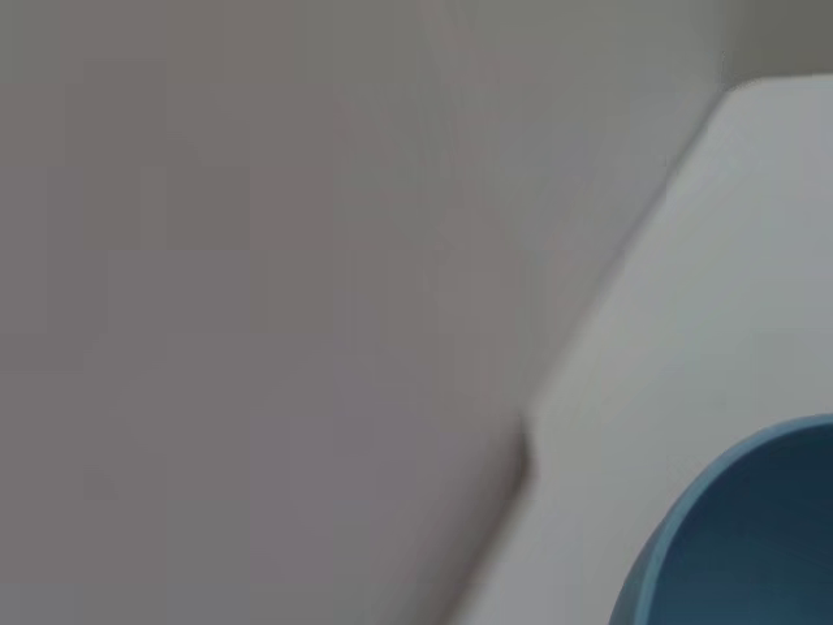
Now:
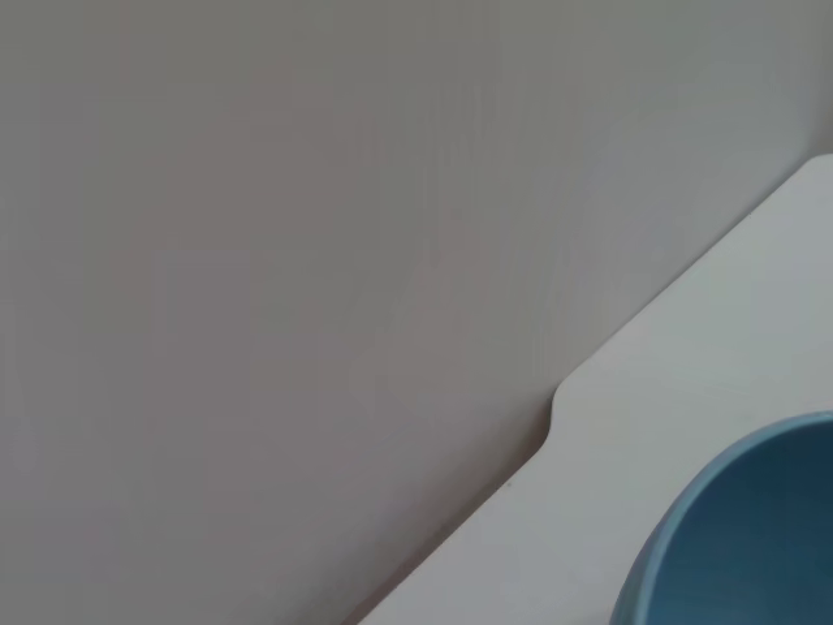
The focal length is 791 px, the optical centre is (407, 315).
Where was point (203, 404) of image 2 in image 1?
[141, 564]
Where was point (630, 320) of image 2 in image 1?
[584, 315]
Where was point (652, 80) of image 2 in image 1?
[530, 83]
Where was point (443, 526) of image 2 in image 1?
[446, 581]
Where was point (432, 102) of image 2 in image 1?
[296, 190]
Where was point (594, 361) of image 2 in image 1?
[557, 368]
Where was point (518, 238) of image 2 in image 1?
[435, 283]
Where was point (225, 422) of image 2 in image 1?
[172, 572]
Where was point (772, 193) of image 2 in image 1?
[698, 141]
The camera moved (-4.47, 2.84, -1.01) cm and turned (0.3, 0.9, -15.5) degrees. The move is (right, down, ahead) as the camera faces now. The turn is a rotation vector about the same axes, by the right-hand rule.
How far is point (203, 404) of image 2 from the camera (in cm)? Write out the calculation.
Match in image 1: (141, 564)
Lens distortion: small
With the camera's turn undone = (141, 564) rotated by (-0.3, -0.9, 15.5) degrees = (69, 488)
Disparity in x = 69 − 203 = -134 px
Pixels from centre = 69 − 407 = -338 px
Depth = (focal length × move right − pixels from centre × move ahead) / disparity = (791 × (-4.47) − (-338) × (-1.01)) / (-134) = (-3535.77 − 341.38) / (-134) = -3877.15 / (-134) = 28.9 cm
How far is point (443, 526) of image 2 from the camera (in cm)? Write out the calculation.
Match in image 1: (446, 581)
Lens distortion: small
With the camera's turn undone = (446, 581) rotated by (-0.3, -0.9, 15.5) degrees = (361, 585)
Disparity in x = 361 − 443 = -82 px
Pixels from centre = 361 − 407 = -46 px
Depth = (focal length × move right − pixels from centre × move ahead) / disparity = (791 × (-4.47) − (-46) × (-1.01)) / (-82) = (-3535.77 − 46.46) / (-82) = -3582.23 / (-82) = 43.7 cm
